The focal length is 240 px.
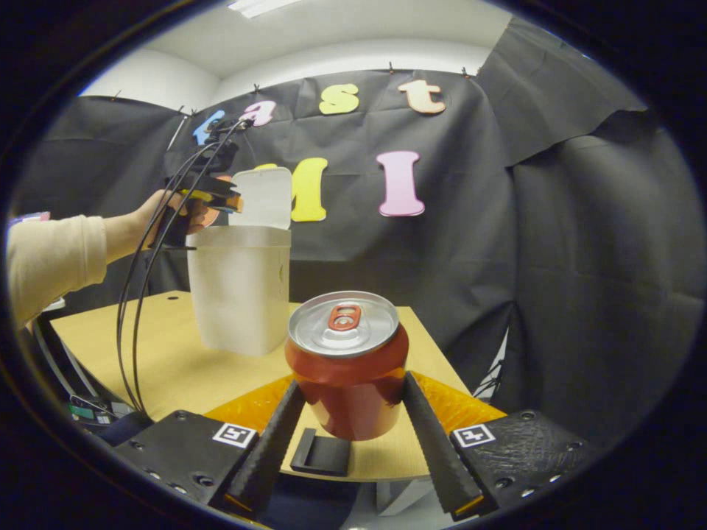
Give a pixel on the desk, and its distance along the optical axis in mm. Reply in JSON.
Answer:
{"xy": [177, 361], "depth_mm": 342}

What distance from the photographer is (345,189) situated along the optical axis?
2.874ft

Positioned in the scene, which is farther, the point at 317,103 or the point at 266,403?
the point at 317,103

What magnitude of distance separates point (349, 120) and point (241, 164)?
542mm

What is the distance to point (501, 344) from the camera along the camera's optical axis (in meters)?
0.78

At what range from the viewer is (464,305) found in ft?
2.62

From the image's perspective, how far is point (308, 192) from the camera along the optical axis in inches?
35.25

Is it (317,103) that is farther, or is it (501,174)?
(317,103)

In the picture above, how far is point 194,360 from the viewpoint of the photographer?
363 millimetres

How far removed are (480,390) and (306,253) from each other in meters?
1.09

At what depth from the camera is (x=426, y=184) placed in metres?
0.80

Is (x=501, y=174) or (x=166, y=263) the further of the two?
(x=166, y=263)

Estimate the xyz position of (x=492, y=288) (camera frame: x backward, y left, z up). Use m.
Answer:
(-0.755, -0.510, -0.093)

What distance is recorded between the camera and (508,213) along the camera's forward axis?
2.342ft

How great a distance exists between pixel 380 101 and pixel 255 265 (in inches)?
38.99

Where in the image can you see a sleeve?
(54,258)

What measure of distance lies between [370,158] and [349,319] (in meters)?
0.91

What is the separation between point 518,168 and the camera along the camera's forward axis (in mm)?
633

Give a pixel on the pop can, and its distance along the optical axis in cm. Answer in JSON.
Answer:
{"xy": [347, 365], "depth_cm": 9.0}

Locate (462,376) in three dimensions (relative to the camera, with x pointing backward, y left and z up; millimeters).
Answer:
(-836, -471, -546)
